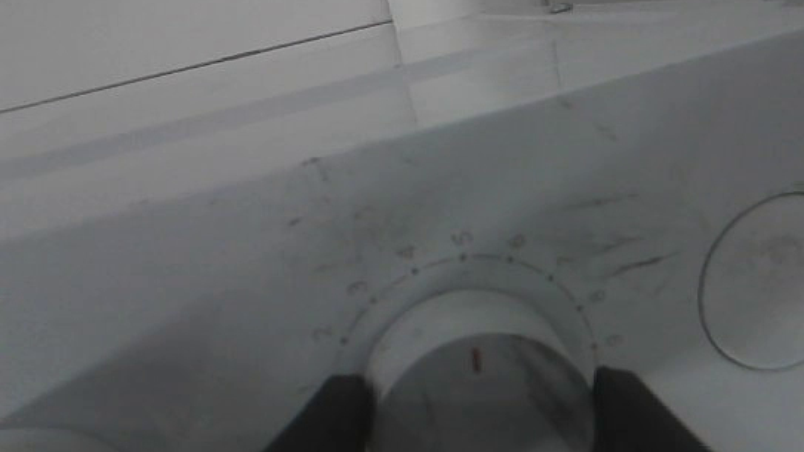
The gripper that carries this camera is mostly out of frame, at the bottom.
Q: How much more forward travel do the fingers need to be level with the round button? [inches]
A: Approx. 1.2 in.
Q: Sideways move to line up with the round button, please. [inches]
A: My estimate is 2.4 in to the right.
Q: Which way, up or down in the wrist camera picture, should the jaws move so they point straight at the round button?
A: Up, in the image.
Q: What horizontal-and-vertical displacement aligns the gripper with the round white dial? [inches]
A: 0.0 in to the right and 0.4 in up, then it's aligned.
